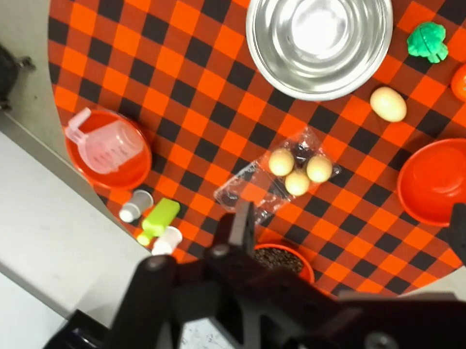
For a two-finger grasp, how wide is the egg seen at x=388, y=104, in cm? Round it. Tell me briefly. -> For the egg seen at x=388, y=104, the width is 6 centimetres.
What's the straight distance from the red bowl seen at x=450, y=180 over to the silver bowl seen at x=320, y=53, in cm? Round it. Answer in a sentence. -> The Euclidean distance from the red bowl seen at x=450, y=180 to the silver bowl seen at x=320, y=53 measures 32 centimetres.
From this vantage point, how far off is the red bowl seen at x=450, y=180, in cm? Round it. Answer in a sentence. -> From the lens, the red bowl seen at x=450, y=180 is about 63 centimetres away.
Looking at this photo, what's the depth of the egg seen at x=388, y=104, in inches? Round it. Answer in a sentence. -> Looking through the camera, the egg seen at x=388, y=104 is about 22 inches away.
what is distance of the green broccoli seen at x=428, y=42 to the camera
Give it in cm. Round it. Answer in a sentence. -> The z-distance from the camera to the green broccoli seen at x=428, y=42 is 50 centimetres.
